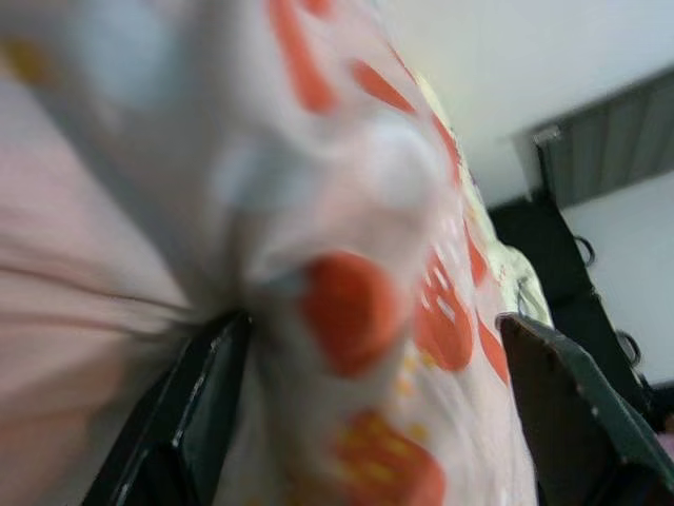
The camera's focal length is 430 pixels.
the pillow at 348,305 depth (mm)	95
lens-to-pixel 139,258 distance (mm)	93
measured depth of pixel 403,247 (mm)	105
